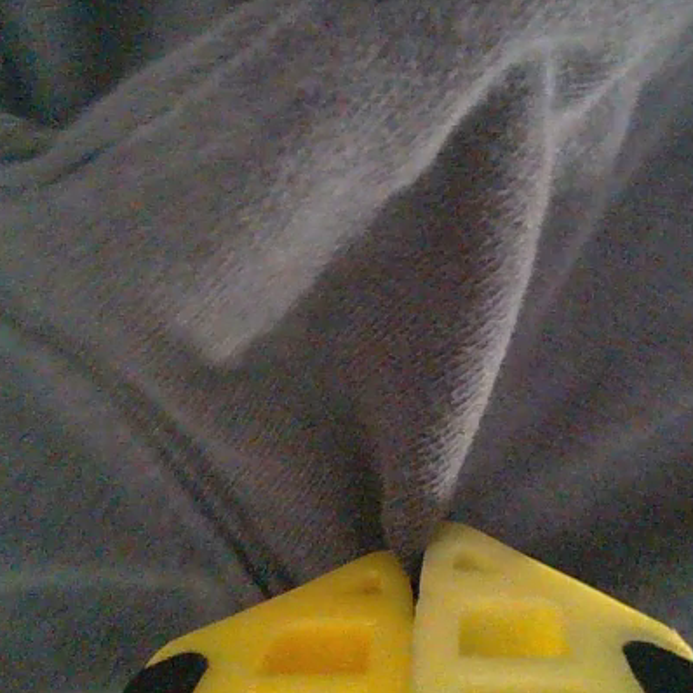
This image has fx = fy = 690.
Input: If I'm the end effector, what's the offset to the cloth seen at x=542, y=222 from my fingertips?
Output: Right: 1.7 cm, up: 4.2 cm and forward: 2.3 cm.
